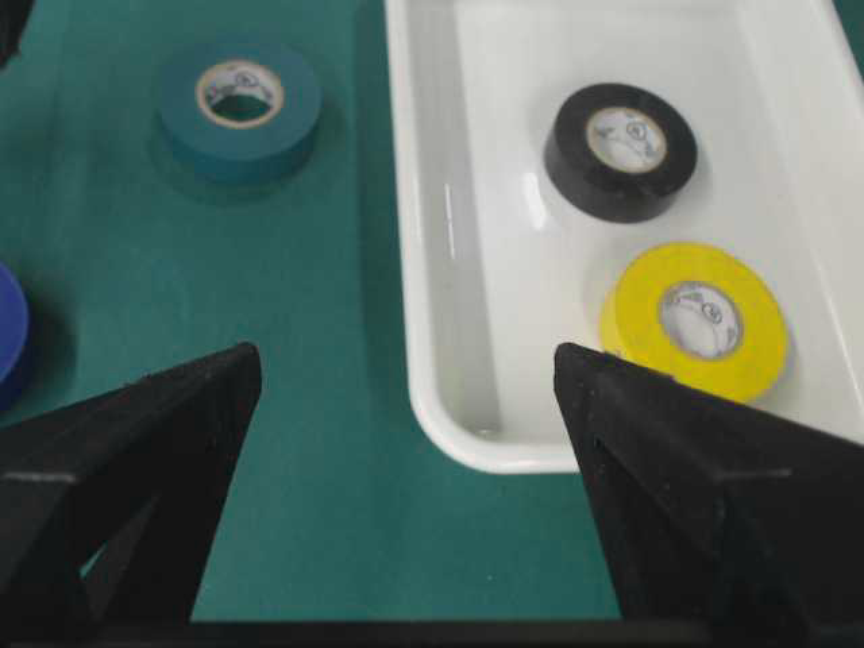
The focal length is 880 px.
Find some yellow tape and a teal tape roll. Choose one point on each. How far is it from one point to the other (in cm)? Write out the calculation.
Yellow tape: at (731, 354), depth ~ 34.9 cm
Teal tape roll: at (259, 145), depth ~ 36.4 cm
Gap in the image plane ~ 20.9 cm
Depth gap = 36.4 - 34.9 = 1.5 cm
Straight-line distance = sqrt(gap in the image plane**2 + depth gap**2) = sqrt(20.9**2 + 1.5**2) = 21.0 cm
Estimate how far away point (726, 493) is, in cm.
8.6
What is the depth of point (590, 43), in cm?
44.0
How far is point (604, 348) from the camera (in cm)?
36.1
